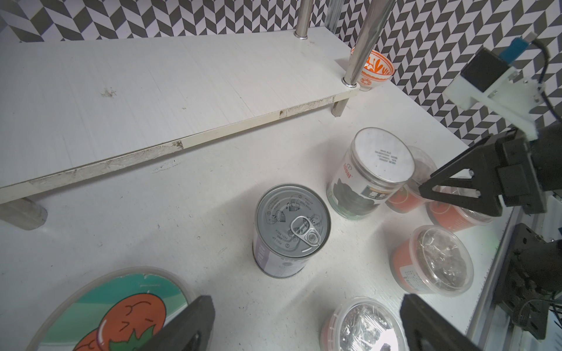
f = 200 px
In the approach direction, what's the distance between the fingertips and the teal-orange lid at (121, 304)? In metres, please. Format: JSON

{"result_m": 0.017}

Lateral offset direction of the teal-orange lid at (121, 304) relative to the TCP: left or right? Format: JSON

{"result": "left"}

